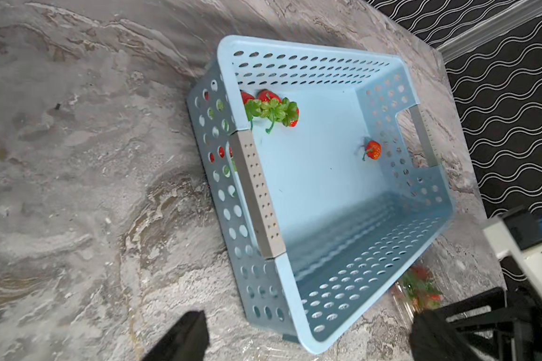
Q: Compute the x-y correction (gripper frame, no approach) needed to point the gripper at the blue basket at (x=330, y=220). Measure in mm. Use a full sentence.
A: Aligning the claw with the blue basket at (x=330, y=220) in the gripper's frame takes 20 millimeters right and 141 millimeters down.
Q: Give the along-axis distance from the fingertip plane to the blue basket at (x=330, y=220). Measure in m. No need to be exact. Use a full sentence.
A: In the pointing direction, the distance still to close between the jaws and the blue basket at (x=330, y=220) is 0.23 meters.
